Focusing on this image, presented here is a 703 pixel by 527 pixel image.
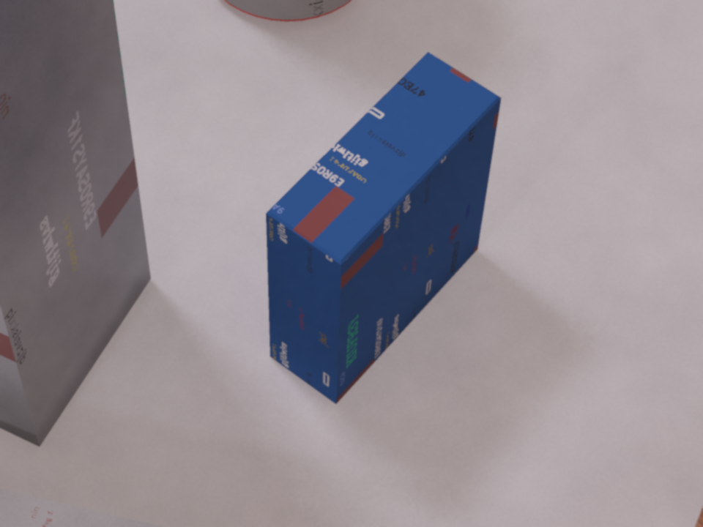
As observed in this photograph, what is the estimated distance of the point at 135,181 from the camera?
21.47 inches

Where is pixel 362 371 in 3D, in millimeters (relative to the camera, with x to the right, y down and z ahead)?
(4, 35, 575)

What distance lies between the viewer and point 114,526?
1.717ft

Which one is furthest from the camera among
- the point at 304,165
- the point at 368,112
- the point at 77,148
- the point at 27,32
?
the point at 304,165

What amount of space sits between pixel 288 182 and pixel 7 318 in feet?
0.491

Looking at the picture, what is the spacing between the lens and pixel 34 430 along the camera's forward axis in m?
0.551

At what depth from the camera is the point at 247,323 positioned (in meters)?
0.587

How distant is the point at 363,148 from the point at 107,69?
3.14 inches

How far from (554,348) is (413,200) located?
0.094 meters

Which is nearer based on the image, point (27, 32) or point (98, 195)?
point (27, 32)

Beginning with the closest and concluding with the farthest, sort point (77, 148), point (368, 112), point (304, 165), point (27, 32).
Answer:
point (27, 32), point (77, 148), point (368, 112), point (304, 165)

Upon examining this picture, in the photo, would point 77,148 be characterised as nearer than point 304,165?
Yes

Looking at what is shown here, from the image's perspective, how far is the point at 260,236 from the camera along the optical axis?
0.606 meters

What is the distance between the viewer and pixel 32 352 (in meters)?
0.523

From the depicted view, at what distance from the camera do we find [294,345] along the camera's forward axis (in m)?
0.561

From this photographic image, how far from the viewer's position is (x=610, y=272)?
602mm

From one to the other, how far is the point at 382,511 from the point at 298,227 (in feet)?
0.336

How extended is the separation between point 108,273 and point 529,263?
14.4 centimetres

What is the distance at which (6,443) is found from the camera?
1.844 feet

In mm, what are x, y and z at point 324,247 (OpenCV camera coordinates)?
(-8, -4, 502)

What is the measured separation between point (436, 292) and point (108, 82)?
0.150 m

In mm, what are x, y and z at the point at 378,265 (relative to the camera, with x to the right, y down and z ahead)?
(8, 1, 528)
